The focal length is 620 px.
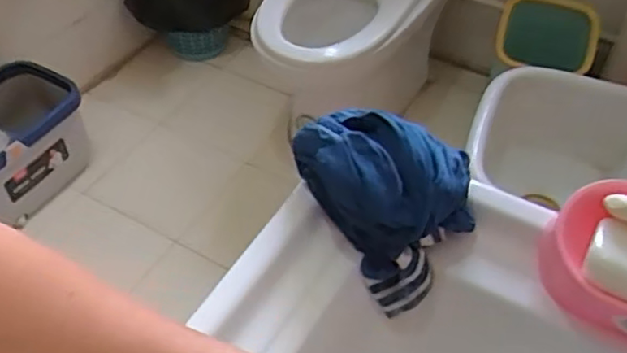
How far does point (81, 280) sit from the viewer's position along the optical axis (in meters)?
0.339

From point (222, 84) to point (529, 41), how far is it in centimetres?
89.5

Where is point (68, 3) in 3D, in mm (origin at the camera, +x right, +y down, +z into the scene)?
(-688, -485, 1753)

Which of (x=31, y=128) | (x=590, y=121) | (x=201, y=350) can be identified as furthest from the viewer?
(x=31, y=128)

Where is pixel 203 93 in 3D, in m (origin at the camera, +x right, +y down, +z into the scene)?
(-0.331, -0.250, 1.877)

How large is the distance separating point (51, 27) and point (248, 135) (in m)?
0.630

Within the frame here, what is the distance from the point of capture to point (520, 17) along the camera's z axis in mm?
1703

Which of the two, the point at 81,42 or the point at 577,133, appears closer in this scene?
the point at 577,133

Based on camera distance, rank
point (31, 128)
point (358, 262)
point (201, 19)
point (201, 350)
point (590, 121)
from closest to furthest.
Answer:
1. point (201, 350)
2. point (358, 262)
3. point (590, 121)
4. point (31, 128)
5. point (201, 19)

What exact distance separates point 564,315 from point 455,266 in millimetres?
96

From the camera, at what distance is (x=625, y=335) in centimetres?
49.9

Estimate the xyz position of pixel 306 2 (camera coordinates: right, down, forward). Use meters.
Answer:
(-0.018, -0.448, 1.612)

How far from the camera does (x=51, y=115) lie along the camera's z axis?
1.532 m

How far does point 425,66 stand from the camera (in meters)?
2.043

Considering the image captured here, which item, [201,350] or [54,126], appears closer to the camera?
[201,350]

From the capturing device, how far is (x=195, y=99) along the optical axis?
1864 millimetres

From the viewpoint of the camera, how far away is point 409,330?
55.8 centimetres

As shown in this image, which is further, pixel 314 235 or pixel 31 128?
pixel 31 128

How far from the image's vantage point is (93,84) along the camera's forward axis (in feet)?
6.553

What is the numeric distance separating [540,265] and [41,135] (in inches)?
51.19

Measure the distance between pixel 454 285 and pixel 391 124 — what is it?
0.501 feet

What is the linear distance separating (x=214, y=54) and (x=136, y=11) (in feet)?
1.078

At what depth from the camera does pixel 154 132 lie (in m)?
1.815
